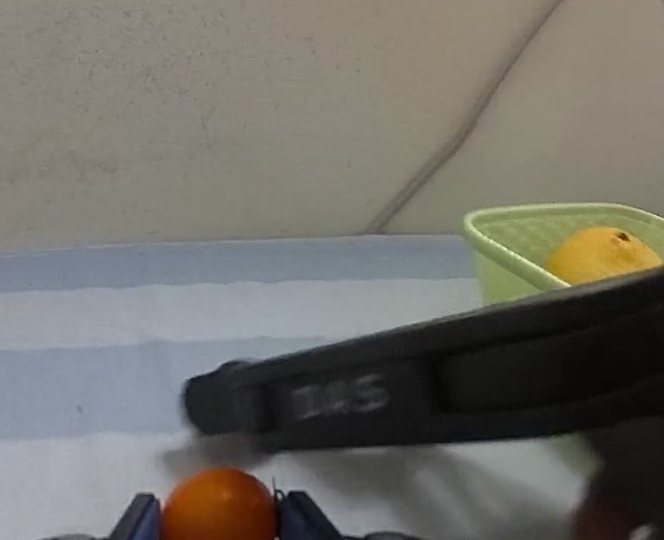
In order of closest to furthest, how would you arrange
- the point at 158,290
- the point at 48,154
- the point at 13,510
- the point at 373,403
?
the point at 373,403, the point at 13,510, the point at 158,290, the point at 48,154

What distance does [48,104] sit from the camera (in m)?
0.314

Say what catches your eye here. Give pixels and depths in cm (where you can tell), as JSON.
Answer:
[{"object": "light green basket", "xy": [518, 250]}, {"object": "yellow fruit", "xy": [604, 256], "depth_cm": 25.3}, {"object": "small round orange fruit", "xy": [217, 523], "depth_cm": 13.3}]

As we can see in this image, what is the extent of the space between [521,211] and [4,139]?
269 millimetres

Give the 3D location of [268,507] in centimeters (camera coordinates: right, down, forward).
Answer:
(-1.4, 5.4, 14.1)

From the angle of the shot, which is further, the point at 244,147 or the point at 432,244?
the point at 432,244

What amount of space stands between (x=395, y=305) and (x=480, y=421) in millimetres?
215

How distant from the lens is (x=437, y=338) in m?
0.107

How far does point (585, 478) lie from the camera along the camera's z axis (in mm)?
209

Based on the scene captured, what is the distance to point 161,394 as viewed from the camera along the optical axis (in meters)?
0.222

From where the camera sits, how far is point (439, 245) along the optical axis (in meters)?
0.414

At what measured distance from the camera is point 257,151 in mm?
371

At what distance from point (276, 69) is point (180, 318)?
160 millimetres

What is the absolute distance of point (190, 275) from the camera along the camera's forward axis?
32.3 cm

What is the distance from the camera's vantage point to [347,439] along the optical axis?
0.403 ft

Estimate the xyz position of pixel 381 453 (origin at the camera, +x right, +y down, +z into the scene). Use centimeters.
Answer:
(1.7, 6.0, 20.7)

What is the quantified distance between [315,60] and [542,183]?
0.196m

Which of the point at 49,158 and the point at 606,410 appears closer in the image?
the point at 606,410
